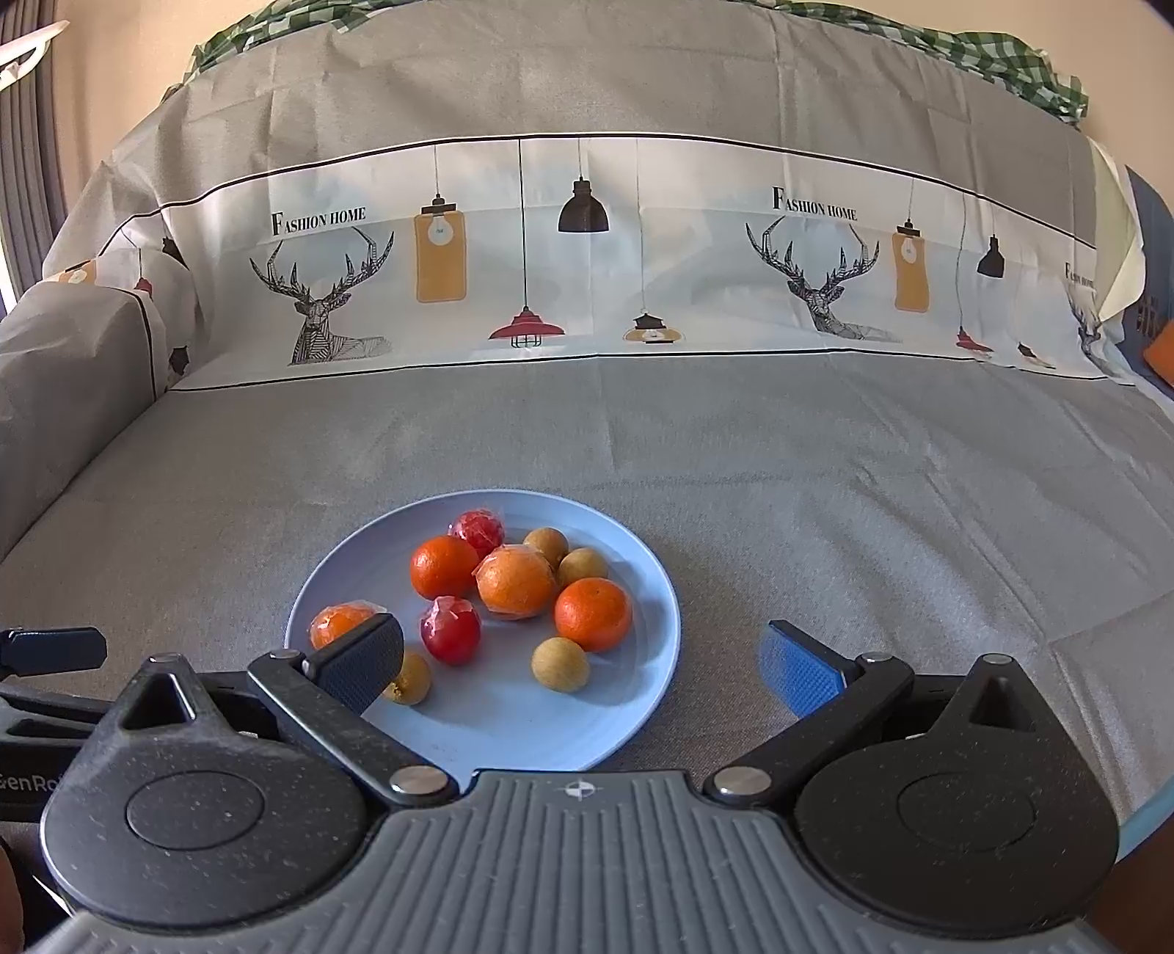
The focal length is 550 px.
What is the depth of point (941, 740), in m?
0.057
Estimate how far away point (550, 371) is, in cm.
51.9
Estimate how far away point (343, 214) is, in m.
0.559
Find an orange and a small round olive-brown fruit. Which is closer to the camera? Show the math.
Orange: pixel (593, 610), depth ≈ 25.7 cm
Small round olive-brown fruit: pixel (585, 561), depth ≈ 29.4 cm
Compare the depths: 25.7 < 29.4
Answer: orange
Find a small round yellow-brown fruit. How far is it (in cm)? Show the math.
Location: (560, 664)
Edge pixels: (531, 664), (589, 664)
Size in the image = 589 - 531 = 58 px
Actual size ≈ 2.7 cm
Depth = focal length × actual size / size in the image = 550 × 2.7 / 58 = 25.6 cm
